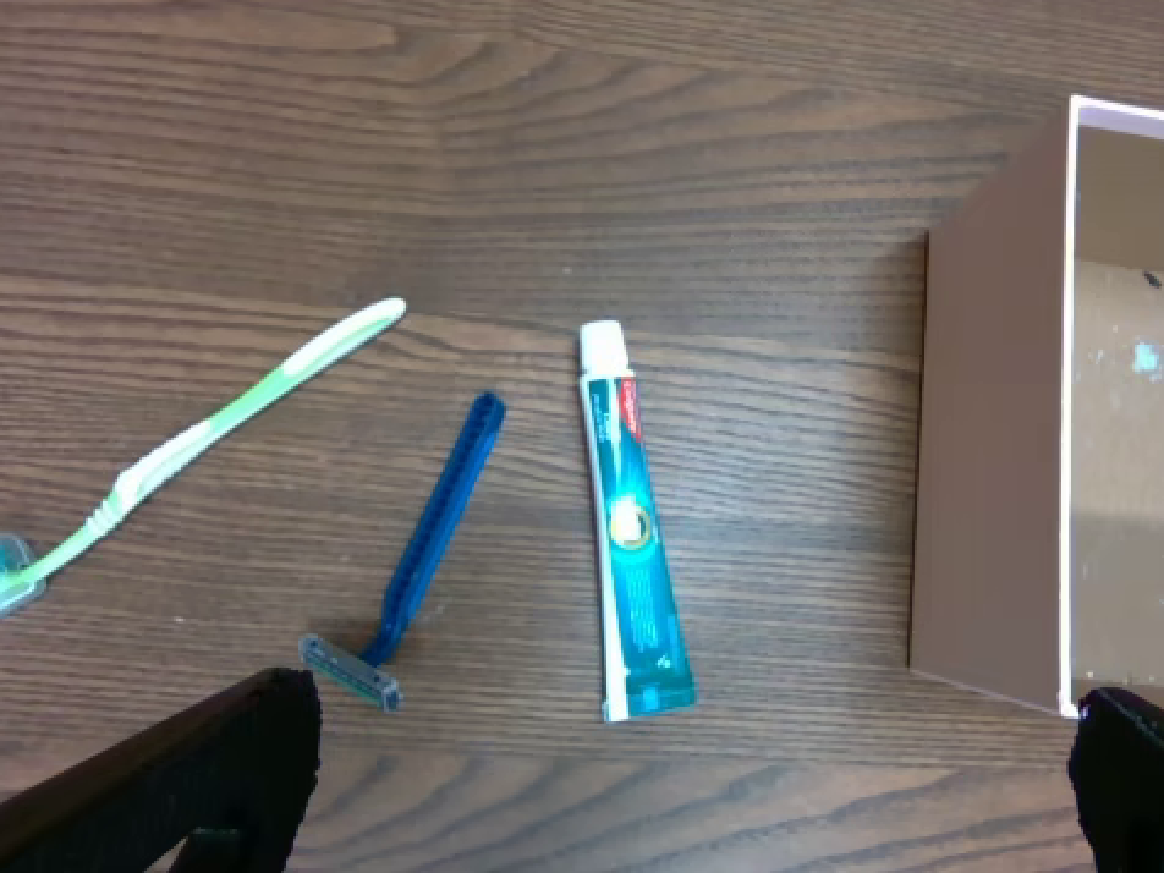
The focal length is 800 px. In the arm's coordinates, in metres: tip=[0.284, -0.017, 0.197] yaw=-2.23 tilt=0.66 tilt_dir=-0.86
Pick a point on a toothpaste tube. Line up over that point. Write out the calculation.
Toothpaste tube: pixel (649, 681)
Where the gripper would land: (606, 630)
Offset right in the picture ≈ 0.016 m
Offset up in the picture ≈ -0.018 m
Picture right, in the arm's axes = (cos(yaw), sin(yaw)) = (cos(-2.23), sin(-2.23)) = (-0.612, -0.790)
Picture up, in the arm's axes = (-sin(yaw), cos(yaw)) = (0.790, -0.612)
Move = offset right × picture right + offset up × picture up = 0.016 × (-0.612, -0.790) + (-0.018) × (0.790, -0.612) = (-0.024, -0.002) m
Target = tip + move = (0.284, -0.017) + (-0.024, -0.002) = (0.260, -0.019) m
Distance to move = √((-0.024)² + (-0.002)²) = 0.024 m
Lined up to begin with (within 0.02 m)? 0.024 ≥ 0.02, so no
